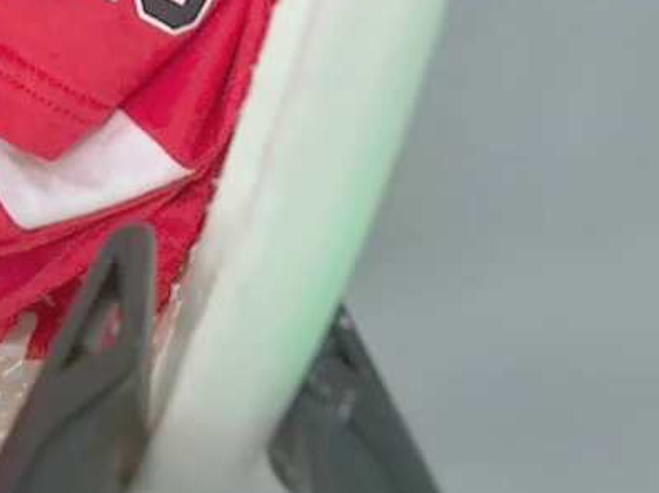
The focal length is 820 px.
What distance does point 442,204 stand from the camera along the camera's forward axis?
10.33 inches

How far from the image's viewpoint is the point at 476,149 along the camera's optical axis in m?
0.262

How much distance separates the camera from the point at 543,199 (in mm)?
262

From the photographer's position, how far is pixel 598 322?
26.5cm

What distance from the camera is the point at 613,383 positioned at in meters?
0.265

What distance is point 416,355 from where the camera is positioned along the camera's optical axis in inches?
10.35

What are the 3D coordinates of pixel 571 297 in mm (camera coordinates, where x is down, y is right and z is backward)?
(15, 71, -264)

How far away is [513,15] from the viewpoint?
258mm

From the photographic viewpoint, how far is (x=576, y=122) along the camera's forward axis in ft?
0.855

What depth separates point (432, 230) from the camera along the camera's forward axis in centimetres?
26.3
